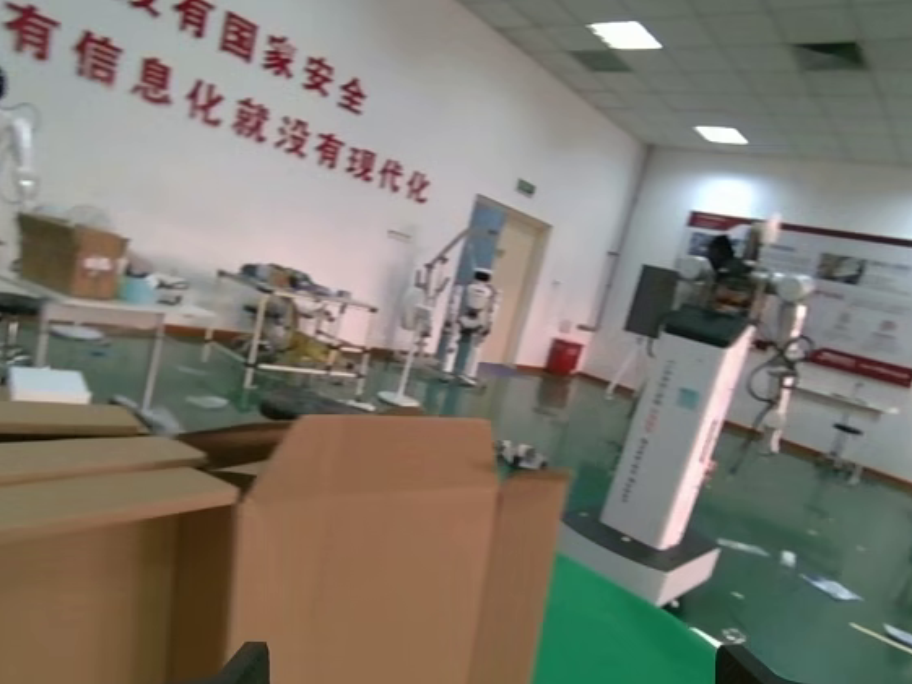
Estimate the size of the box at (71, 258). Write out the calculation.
Actual size ≈ 42.4 cm
Edge pixels: (21, 246), (119, 271)
Size in the image = sqrt((119 - 21)^2 + (271 - 246)^2) = 101 px
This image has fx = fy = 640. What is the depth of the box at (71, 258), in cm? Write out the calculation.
Distance = focal length * actual size / size in the image = 640 * 42.4 / 101 = 268.7 cm
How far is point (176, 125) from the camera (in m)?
4.798
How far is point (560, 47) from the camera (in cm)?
614.9
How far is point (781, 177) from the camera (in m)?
6.887
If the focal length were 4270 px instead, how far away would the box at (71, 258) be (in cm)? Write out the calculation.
Distance = focal length * actual size / size in the image = 4270 * 42.4 / 101 = 1792.6 cm
